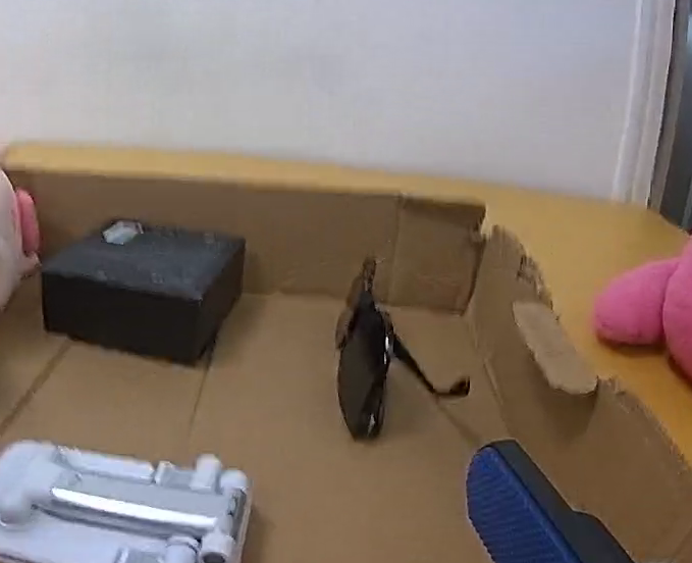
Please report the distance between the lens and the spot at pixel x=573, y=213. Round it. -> 81 cm
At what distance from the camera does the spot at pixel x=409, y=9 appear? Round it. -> 81 cm
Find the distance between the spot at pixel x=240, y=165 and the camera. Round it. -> 81 cm
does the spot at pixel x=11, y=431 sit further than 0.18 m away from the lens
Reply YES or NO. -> YES
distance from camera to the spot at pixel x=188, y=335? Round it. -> 33 cm
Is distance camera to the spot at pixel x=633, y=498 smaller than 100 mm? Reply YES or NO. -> NO
